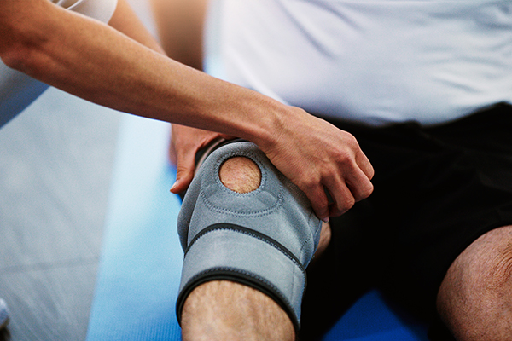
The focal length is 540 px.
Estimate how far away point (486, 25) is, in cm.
82.6
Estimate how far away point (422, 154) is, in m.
0.829
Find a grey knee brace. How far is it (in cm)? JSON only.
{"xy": [247, 232], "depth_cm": 61.2}
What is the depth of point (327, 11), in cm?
82.3
